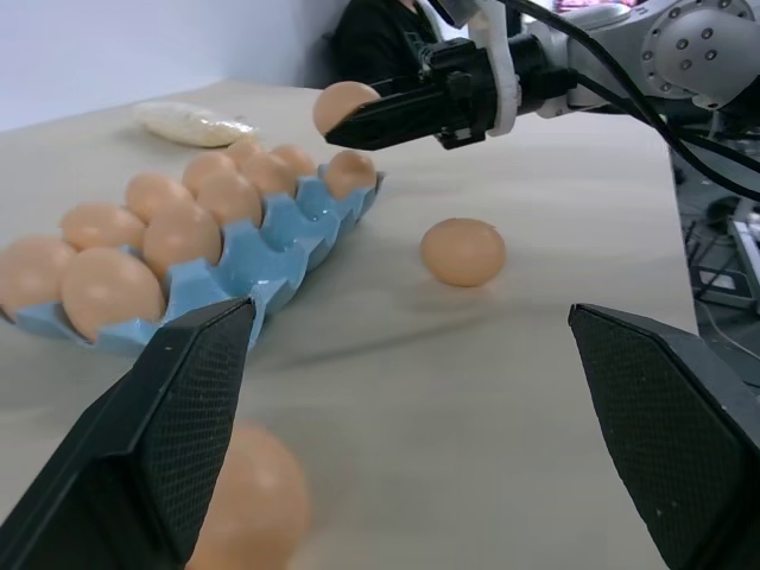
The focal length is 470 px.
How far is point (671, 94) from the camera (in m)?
0.255
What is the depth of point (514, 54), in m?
0.257
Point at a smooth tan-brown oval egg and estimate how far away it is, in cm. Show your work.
Pixel: (463, 248)
Opposite edges: (422, 252), (505, 252)
Apparent size = 505 − 422 = 83 px
Physical size ≈ 4.8 cm
Distance = focal length × physical size ÷ apparent size = 470 × 4.8 ÷ 83 = 27.2 cm
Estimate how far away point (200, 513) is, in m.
0.073
